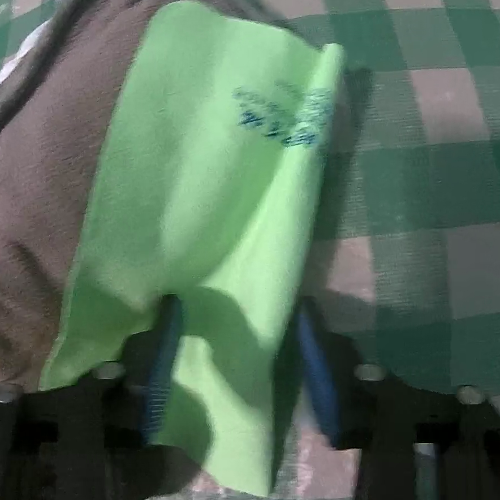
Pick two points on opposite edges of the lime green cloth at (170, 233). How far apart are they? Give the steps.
Real span ≈ 6.9 cm
Endpoints: (86, 211), (302, 268)
Apparent span = sqrt((302 - 86)^2 + (268 - 211)^2) = 223 px
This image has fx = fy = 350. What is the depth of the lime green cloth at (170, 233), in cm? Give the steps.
Depth = focal length * real span / apparent span = 350 * 6.9 / 223 = 10.8 cm
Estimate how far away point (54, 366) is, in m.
0.098
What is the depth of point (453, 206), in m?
0.117
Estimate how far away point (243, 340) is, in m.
0.108
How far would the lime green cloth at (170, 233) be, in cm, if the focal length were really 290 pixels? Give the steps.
Depth = focal length * real span / apparent span = 290 * 6.9 / 223 = 9.0 cm
